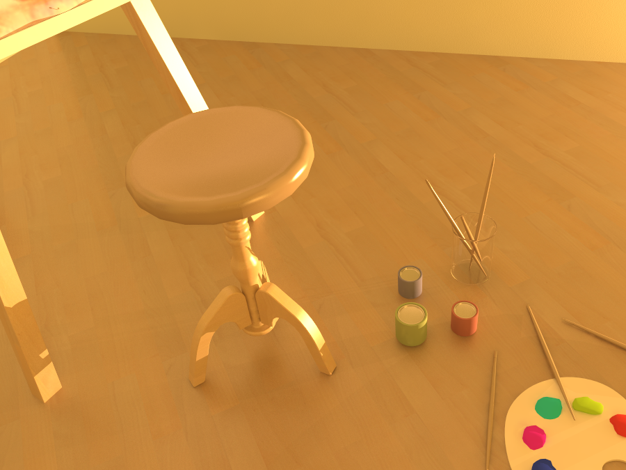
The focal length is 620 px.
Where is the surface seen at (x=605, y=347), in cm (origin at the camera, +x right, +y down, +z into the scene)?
(65, 25, 137)

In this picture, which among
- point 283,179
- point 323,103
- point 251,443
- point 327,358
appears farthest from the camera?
point 323,103

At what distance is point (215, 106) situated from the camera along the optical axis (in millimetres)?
2441

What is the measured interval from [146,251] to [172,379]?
491mm

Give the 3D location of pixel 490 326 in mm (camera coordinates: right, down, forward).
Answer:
(414, 215, 1448)

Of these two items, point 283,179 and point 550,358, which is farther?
point 550,358

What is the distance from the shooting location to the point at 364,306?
1.54 meters

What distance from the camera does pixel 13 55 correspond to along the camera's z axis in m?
3.09

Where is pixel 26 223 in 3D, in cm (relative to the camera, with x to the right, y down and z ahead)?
(-91, -4, 196)

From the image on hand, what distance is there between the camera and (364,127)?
220 centimetres

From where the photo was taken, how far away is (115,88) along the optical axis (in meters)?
2.67

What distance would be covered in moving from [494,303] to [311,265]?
49 centimetres

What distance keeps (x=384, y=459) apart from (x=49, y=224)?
1301 millimetres

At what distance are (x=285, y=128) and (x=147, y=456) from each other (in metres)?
0.73

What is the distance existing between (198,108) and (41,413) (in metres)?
0.82

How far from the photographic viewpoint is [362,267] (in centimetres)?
165

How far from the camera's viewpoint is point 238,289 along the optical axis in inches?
52.7

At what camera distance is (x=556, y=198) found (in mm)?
1781

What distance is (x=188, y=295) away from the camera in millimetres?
1632

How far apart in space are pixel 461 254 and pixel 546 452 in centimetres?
49

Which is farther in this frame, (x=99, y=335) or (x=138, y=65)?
(x=138, y=65)

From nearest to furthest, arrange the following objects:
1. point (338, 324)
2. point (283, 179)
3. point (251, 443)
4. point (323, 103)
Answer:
point (283, 179)
point (251, 443)
point (338, 324)
point (323, 103)

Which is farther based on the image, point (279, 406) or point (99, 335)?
point (99, 335)
